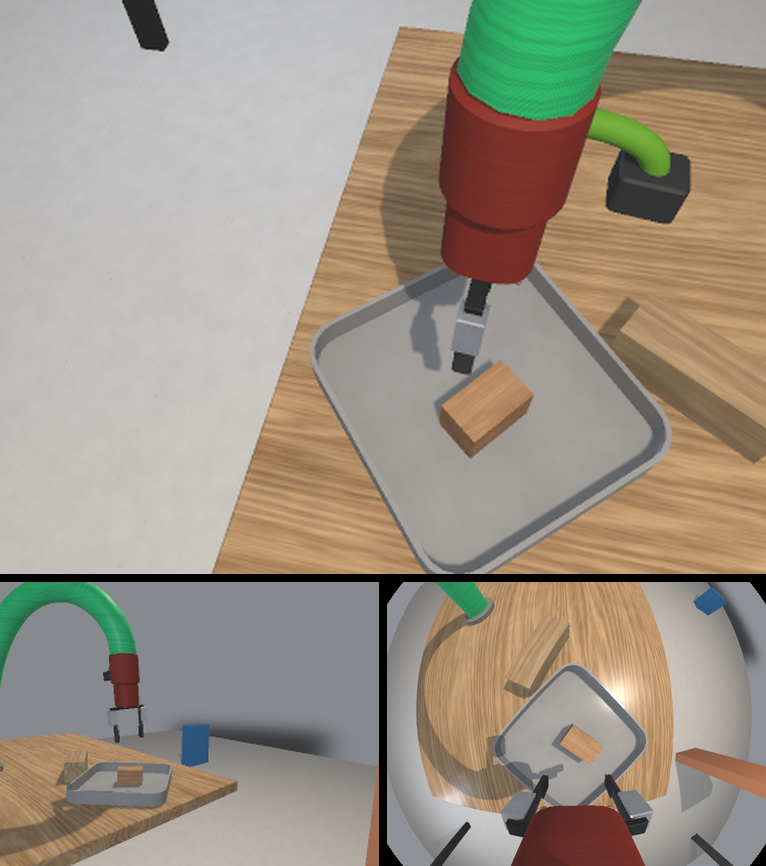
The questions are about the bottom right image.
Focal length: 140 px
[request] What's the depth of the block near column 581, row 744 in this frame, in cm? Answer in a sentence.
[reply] The estimated depth of the block near column 581, row 744 from the camera is 22.5 cm.
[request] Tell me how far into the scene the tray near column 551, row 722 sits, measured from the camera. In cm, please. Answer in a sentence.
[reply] The tray near column 551, row 722 lies at roughly 25.9 cm from the camera.
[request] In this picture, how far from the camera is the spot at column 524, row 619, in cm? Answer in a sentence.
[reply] The spot at column 524, row 619 has a depth from the camera of 24.3 cm.
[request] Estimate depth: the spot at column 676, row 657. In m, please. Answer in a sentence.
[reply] The spot at column 676, row 657 appears at a camera distance of 1.145 m.
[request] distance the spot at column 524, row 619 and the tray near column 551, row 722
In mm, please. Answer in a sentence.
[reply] Taking depth into account, the spot at column 524, row 619 and the tray near column 551, row 722 are 252 mm apart.
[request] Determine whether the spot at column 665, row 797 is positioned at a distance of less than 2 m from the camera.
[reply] Yes
